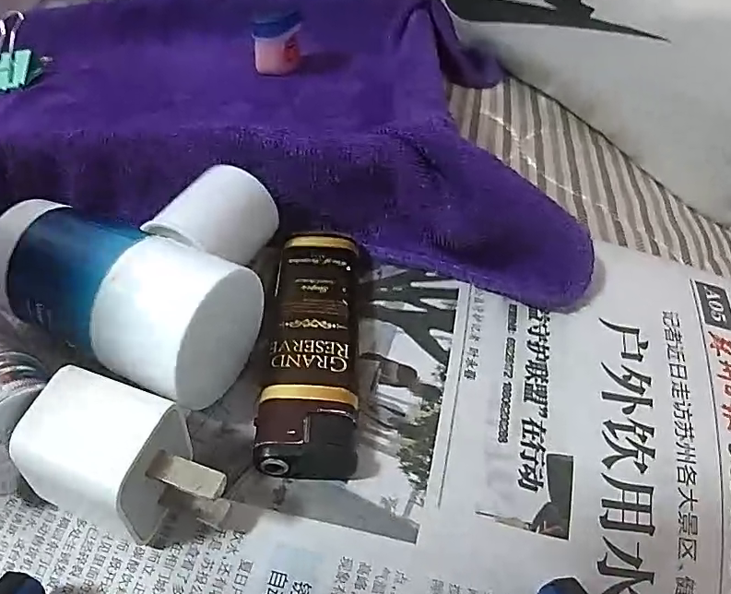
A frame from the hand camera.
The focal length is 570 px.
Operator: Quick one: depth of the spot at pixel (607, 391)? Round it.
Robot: The camera is 14 centimeters from the spot at pixel (607, 391).
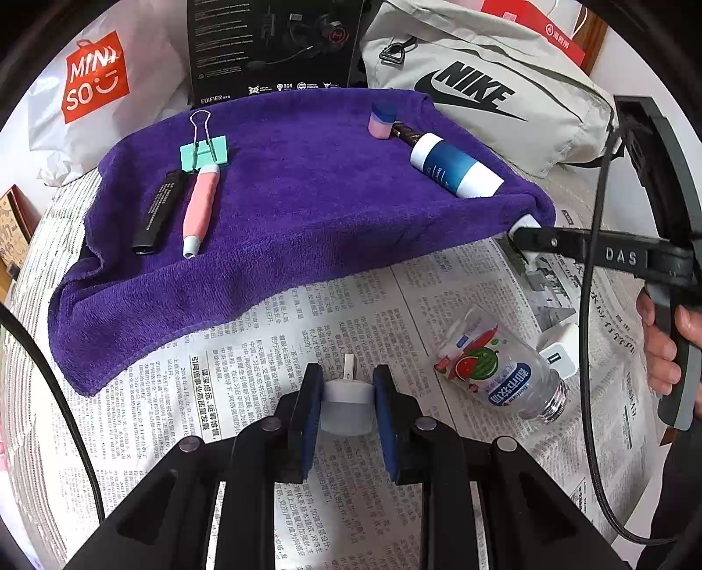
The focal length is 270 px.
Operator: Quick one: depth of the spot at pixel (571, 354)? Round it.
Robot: The camera is 12 centimeters from the spot at pixel (571, 354).
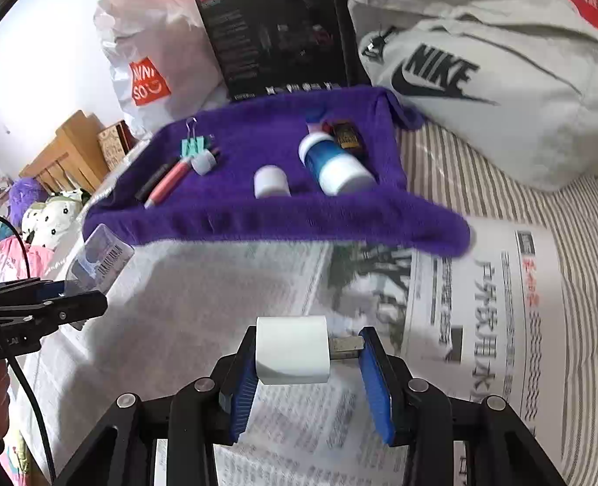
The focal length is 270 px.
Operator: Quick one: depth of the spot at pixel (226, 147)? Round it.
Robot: The camera is 32 centimeters from the spot at pixel (226, 147).
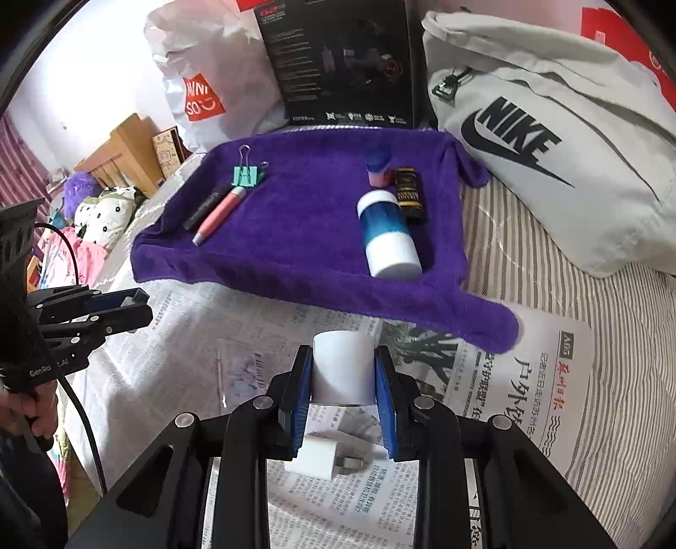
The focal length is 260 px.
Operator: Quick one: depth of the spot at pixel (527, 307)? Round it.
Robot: The camera is 16 centimeters from the spot at pixel (527, 307).
